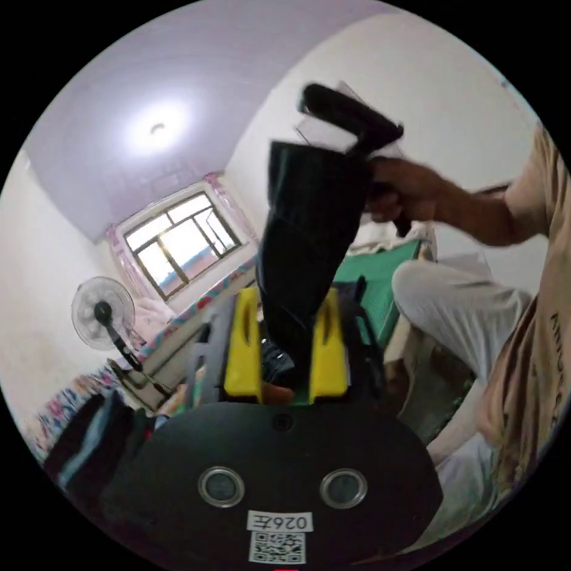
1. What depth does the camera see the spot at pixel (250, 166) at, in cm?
Its depth is about 310.3 centimeters.
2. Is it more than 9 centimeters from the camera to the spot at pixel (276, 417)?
no
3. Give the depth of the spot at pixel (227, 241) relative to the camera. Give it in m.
It's 3.719 meters away.
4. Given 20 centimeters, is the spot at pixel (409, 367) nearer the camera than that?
no
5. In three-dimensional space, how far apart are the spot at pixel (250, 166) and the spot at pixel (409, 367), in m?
About 4.023 meters, straight-line.
